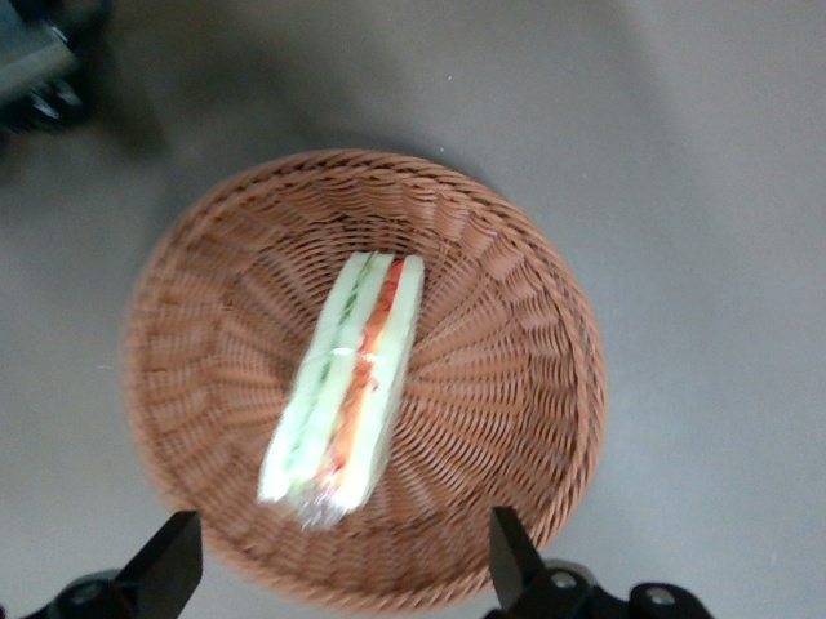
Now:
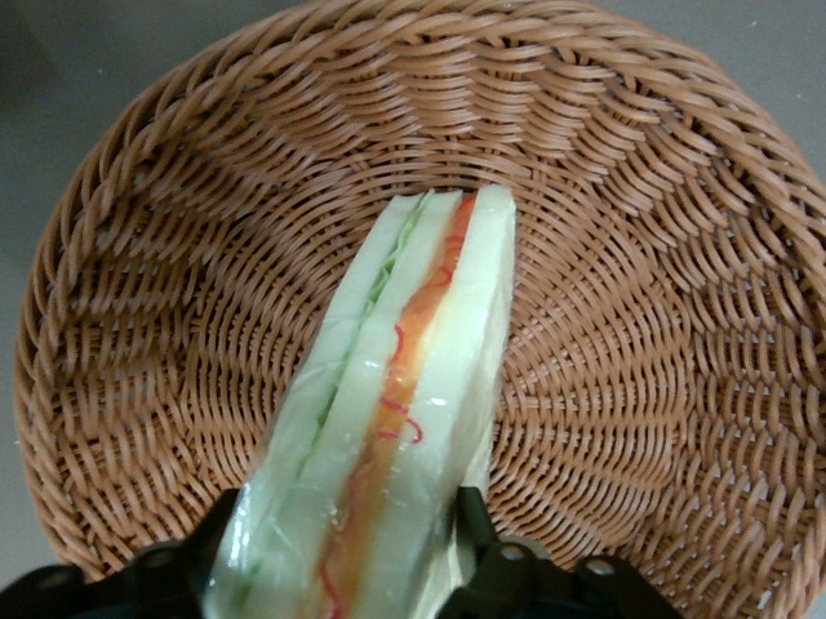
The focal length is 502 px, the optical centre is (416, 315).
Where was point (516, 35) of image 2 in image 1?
[420, 185]
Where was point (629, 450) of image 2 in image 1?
[483, 425]
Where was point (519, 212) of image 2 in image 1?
[428, 271]
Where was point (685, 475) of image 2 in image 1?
[519, 446]
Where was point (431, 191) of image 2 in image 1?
[377, 252]
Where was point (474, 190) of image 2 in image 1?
[403, 254]
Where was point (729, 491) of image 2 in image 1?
[535, 457]
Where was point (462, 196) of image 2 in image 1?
[394, 259]
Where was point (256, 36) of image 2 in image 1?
[284, 164]
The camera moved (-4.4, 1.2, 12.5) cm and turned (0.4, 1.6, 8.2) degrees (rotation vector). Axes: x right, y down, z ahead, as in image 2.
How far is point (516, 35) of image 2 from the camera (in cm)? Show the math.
Match in image 1: (420, 185)
Lens distortion: small
Corrected for the turn = (420, 185) rotated by (-0.4, -1.6, -8.2) degrees = (388, 190)
Disparity in y = 190 - 35 = 155 px
Pixels from centre = 190 - 315 = -125 px
Depth = (focal length * move down - pixels from centre * move ahead) / disparity = (502 * 1.2 - (-125) * 12.5) / 155 = (602.4 - (-1562.5)) / 155 = 2164.9 / 155 = 14.0 cm
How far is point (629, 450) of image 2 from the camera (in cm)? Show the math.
Match in image 1: (483, 425)
Lens distortion: small
Corrected for the turn = (483, 425) rotated by (-0.4, -1.6, -8.2) degrees = (484, 419)
Disparity in x = 484 - 629 = -145 px
Pixels from centre = 484 - 416 = 68 px
Depth = (focal length * move right - pixels from centre * move ahead) / disparity = (502 * (-4.4) - 68 * 12.5) / (-145) = (-2208.8 - 850) / (-145) = -3058.8 / (-145) = 21.1 cm
